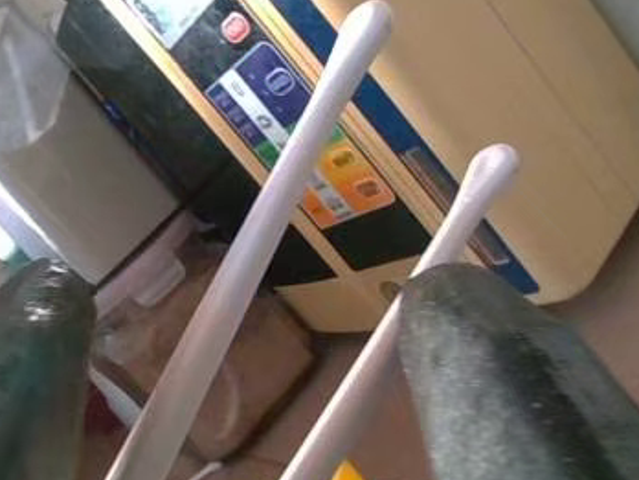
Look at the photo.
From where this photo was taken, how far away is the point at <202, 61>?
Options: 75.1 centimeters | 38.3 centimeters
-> 38.3 centimeters
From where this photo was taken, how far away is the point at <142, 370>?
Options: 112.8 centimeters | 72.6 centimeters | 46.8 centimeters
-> 46.8 centimeters
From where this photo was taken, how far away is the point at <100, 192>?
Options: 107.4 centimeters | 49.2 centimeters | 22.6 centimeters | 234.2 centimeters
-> 49.2 centimeters
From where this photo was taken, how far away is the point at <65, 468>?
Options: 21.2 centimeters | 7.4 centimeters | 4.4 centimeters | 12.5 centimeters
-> 7.4 centimeters
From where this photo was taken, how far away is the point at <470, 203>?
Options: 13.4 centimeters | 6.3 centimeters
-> 13.4 centimeters
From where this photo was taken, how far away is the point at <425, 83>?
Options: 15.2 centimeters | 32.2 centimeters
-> 32.2 centimeters
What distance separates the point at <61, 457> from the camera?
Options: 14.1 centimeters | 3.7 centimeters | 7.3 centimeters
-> 7.3 centimeters
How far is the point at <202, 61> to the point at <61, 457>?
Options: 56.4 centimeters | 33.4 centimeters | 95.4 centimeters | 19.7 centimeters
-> 33.4 centimeters
